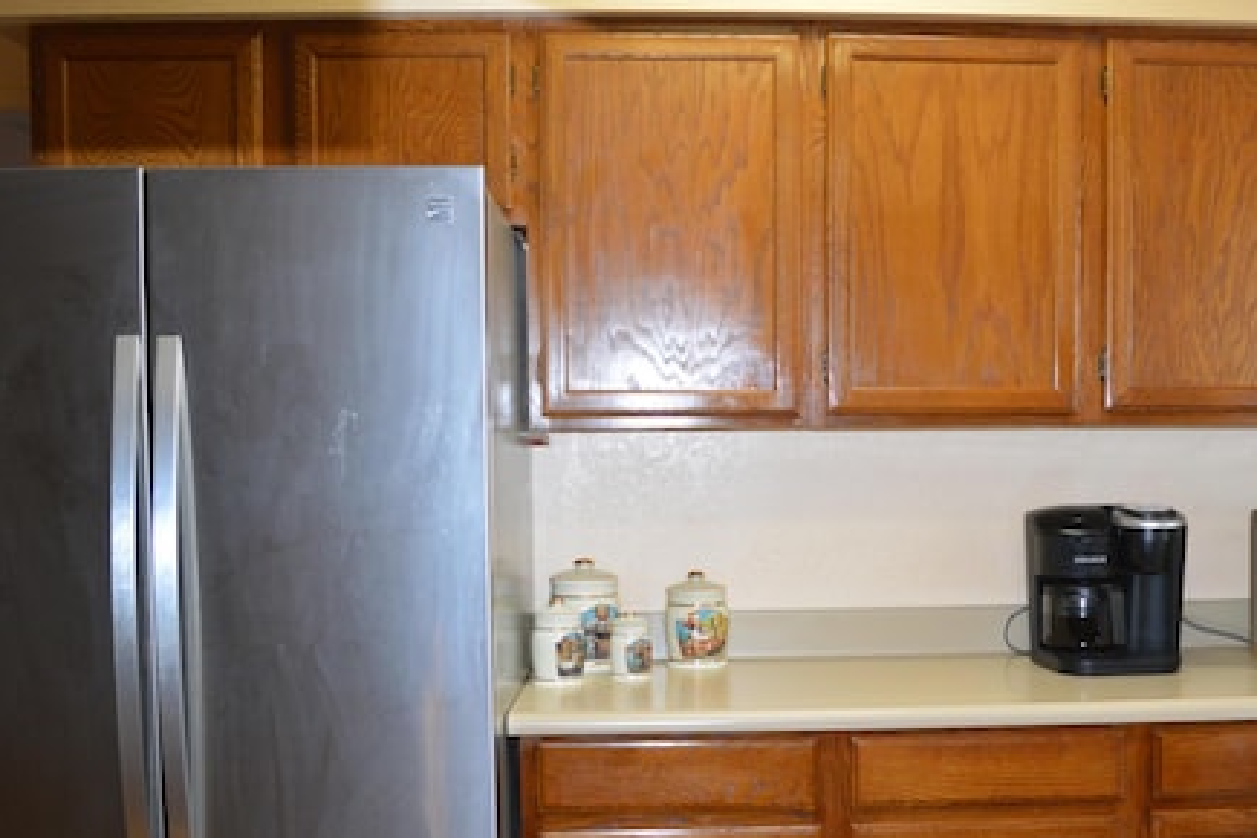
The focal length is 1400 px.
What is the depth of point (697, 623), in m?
2.816
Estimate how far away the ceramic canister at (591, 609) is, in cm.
274.2
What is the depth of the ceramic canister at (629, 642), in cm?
274.6
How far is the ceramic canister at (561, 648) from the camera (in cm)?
264.6
